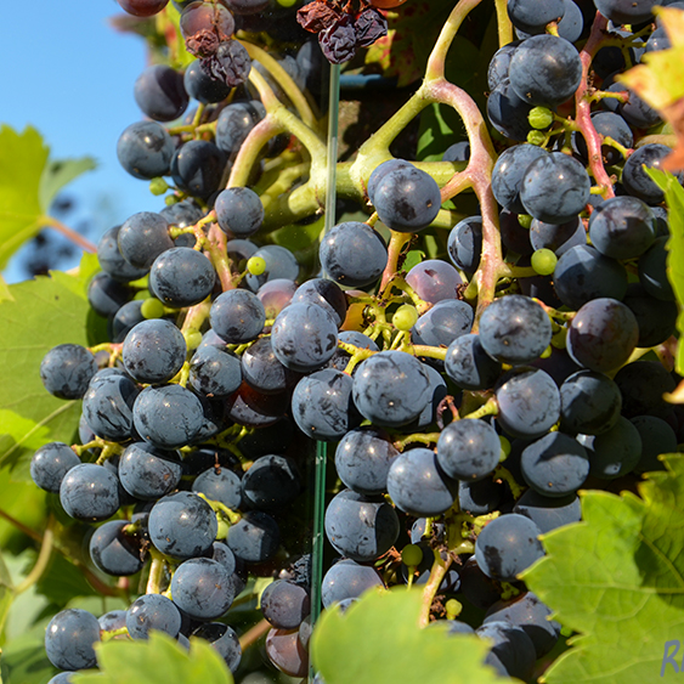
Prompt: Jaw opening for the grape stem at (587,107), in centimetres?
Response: 0.3

